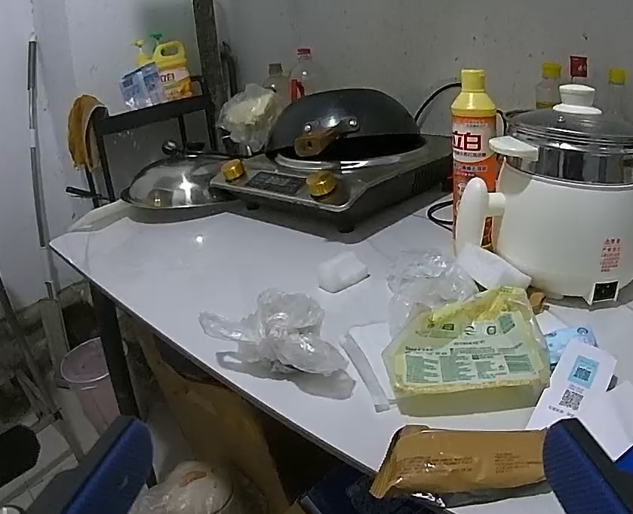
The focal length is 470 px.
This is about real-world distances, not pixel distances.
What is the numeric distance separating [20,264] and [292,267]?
4.562 feet

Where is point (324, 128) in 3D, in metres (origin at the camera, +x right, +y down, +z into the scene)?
(0.011, -0.215, 0.756)

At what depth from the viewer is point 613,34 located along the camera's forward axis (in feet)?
1.979

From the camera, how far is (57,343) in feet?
4.949

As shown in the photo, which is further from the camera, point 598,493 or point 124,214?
point 124,214

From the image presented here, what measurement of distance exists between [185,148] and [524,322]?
79.6cm

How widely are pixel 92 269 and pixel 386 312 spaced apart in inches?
19.29

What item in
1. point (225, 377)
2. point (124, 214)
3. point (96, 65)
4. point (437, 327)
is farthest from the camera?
point (96, 65)

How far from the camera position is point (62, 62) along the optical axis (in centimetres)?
119.8

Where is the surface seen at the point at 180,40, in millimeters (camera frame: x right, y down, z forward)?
(-433, -683, 1303)

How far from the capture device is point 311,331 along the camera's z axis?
1.326 ft

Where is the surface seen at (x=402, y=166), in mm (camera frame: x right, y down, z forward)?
(133, -143, 708)

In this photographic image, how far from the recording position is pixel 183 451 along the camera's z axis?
4.045ft

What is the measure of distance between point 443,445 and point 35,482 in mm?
1398

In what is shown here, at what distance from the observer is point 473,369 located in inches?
13.27

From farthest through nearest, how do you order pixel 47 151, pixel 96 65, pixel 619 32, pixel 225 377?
pixel 47 151
pixel 96 65
pixel 619 32
pixel 225 377

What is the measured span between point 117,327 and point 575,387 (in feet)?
2.636

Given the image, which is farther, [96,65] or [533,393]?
[96,65]

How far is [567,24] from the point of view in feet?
2.156

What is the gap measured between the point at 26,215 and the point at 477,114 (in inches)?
62.71

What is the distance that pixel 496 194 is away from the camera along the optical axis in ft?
1.534

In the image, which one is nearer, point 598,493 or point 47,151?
point 598,493

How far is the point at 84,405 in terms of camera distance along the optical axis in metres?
1.241
